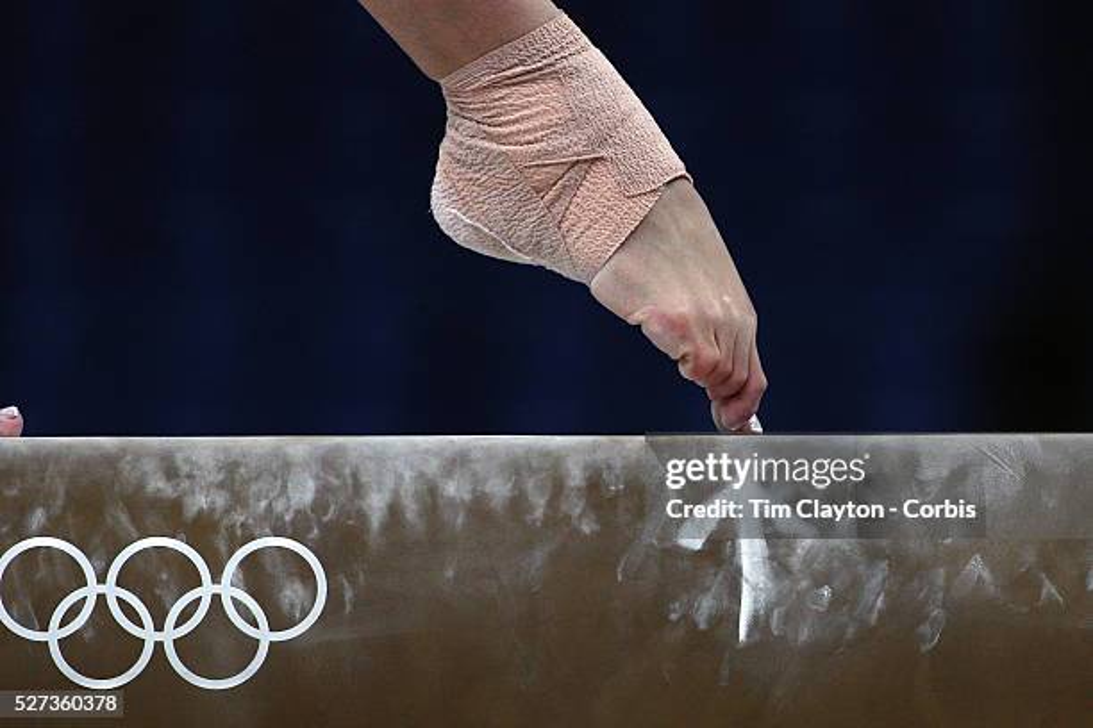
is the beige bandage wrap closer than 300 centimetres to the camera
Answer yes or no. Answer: Yes
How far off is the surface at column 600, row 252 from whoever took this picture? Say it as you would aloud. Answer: One hundred thirty-eight centimetres
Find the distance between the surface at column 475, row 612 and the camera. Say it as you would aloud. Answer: One hundred sixteen centimetres
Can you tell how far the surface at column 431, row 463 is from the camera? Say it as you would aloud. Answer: One hundred seventeen centimetres
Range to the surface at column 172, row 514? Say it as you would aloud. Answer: One hundred seventeen centimetres
